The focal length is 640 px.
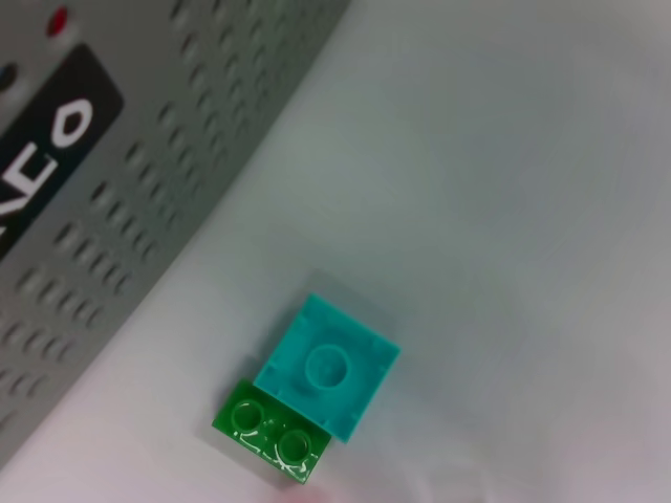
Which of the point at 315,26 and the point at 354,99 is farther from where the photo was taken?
the point at 354,99

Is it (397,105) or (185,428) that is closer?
(185,428)

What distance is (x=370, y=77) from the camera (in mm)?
214

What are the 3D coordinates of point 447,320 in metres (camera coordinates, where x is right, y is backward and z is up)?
(0.036, -0.196, -0.020)

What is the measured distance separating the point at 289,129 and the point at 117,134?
9.9 cm

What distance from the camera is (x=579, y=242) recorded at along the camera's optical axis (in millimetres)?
205

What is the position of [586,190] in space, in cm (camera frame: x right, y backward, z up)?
(8.4, -20.9, 2.1)

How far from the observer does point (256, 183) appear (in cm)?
20.3

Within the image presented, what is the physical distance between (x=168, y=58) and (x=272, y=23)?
0.141 ft

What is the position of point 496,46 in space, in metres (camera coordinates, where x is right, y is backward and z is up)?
(0.057, -0.219, 0.071)

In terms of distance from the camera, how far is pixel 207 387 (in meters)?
0.187

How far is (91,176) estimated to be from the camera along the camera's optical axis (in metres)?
0.113

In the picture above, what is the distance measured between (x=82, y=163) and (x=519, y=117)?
5.97 inches

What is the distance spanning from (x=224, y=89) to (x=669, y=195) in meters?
0.151

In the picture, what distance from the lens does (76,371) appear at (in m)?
0.169

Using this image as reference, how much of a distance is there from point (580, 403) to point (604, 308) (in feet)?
0.101

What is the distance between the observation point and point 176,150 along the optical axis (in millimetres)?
139

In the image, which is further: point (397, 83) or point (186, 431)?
point (397, 83)

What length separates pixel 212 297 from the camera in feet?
0.635

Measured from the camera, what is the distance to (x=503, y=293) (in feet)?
0.653

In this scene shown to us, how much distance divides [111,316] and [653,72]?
19.3 cm
